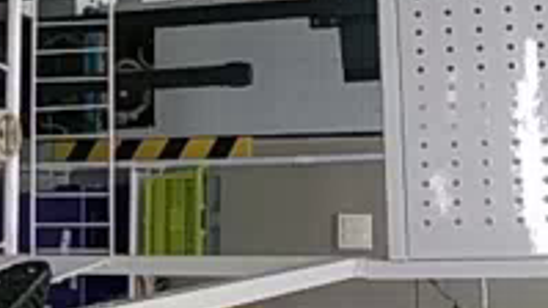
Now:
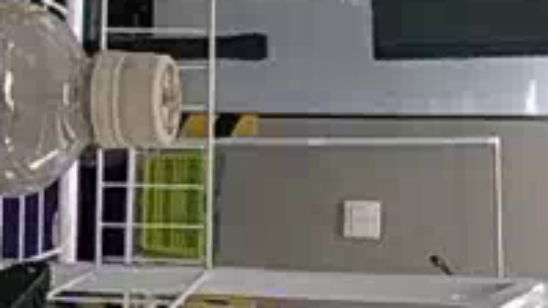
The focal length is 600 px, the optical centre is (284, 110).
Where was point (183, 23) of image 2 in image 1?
[179, 54]
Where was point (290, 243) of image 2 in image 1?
[288, 256]
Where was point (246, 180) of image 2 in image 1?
[245, 197]
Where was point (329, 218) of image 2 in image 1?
[324, 230]
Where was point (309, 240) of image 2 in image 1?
[306, 253]
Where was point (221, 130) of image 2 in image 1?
[218, 152]
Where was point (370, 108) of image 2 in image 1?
[359, 126]
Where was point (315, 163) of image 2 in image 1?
[309, 180]
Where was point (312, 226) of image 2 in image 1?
[308, 240]
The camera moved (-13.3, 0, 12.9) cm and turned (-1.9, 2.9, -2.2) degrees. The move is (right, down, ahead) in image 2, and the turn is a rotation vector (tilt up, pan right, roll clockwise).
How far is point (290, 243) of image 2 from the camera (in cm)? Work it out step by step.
Same point in image 1: (288, 256)
Lens distortion: small
Without the rotation = (288, 256) rotated by (1.9, -2.9, 2.2) degrees = (253, 235)
Disparity in x = 253 − 290 = -37 px
Pixels from centre = 253 − 284 = -31 px
Depth = (focal length × move right − pixels from centre × move ahead) ÷ disparity = (600 × (-13.3) − (-31) × 12.9) ÷ (-37) = (-7980 − (-399.9)) ÷ (-37) = -7580.1 ÷ (-37) = 204.9 cm
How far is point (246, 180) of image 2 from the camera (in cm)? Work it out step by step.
Same point in image 1: (245, 197)
Lens distortion: small
Without the rotation = (245, 197) rotated by (1.9, -2.9, 2.2) degrees = (212, 175)
Disparity in x = 212 − 246 = -34 px
Pixels from centre = 212 − 284 = -72 px
Depth = (focal length × move right − pixels from centre × move ahead) ÷ disparity = (600 × (-13.3) − (-72) × 12.9) ÷ (-34) = (-7980 − (-928.8)) ÷ (-34) = -7051.2 ÷ (-34) = 207.4 cm
